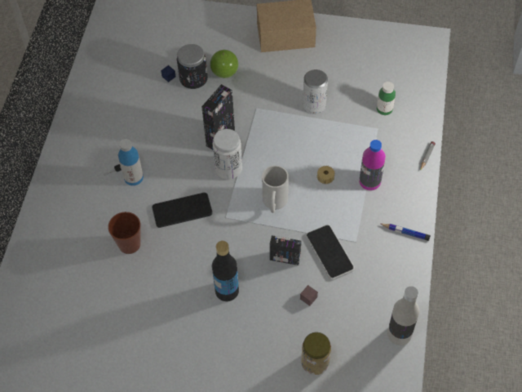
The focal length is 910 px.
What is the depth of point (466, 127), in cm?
328.0
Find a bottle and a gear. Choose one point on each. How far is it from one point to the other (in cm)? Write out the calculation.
Bottle: pixel (130, 163), depth ≈ 235.5 cm
Gear: pixel (325, 175), depth ≈ 242.3 cm
Gap in the image plane ≈ 51.4 cm
Depth gap = 242.3 - 235.5 = 6.8 cm
Distance = sqrt(gap in the image plane^2 + depth gap^2) = sqrt(51.4^2 + 6.8^2) = 51.8 cm
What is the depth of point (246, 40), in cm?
271.0
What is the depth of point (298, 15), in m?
2.640
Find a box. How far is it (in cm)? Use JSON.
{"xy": [218, 113], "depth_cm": 237.8}
